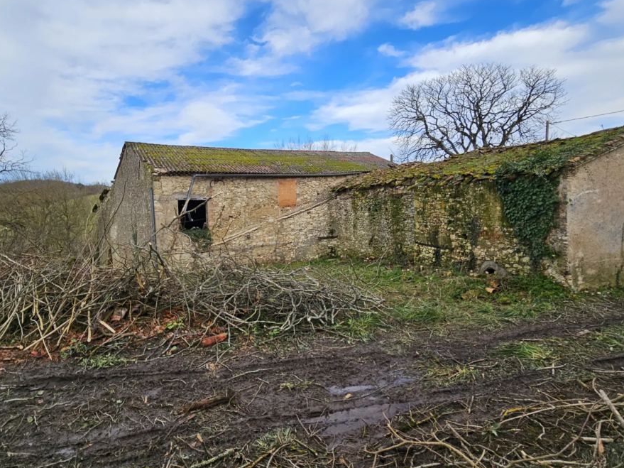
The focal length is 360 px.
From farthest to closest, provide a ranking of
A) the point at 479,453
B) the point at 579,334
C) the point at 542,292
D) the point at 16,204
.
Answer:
the point at 16,204, the point at 542,292, the point at 579,334, the point at 479,453

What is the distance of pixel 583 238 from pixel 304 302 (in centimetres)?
614

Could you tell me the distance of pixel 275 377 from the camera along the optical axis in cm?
443

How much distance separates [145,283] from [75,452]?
3.39m

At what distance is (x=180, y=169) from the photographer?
11093mm

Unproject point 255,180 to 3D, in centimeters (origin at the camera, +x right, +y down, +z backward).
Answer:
(-198, -188, -1254)

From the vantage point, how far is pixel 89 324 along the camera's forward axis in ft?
17.5

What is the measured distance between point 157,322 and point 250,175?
24.0ft

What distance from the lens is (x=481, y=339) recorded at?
5527mm

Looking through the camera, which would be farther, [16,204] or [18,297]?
[16,204]

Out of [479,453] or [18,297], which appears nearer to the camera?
[479,453]

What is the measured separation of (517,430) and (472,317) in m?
3.51

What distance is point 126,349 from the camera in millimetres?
5137

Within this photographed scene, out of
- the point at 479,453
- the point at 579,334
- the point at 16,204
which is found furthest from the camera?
the point at 16,204

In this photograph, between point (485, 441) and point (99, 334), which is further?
point (99, 334)

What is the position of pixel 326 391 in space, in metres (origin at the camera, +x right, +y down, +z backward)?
(0.15, 1.75, -4.10)

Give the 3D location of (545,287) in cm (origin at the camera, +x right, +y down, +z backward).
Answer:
(499, 113, -783)

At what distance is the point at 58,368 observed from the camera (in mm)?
4571

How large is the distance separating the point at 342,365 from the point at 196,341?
2.17m

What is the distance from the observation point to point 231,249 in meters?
11.5

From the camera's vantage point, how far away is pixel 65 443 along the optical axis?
3.19 metres

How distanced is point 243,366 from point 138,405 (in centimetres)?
128

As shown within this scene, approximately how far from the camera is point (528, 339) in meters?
5.51
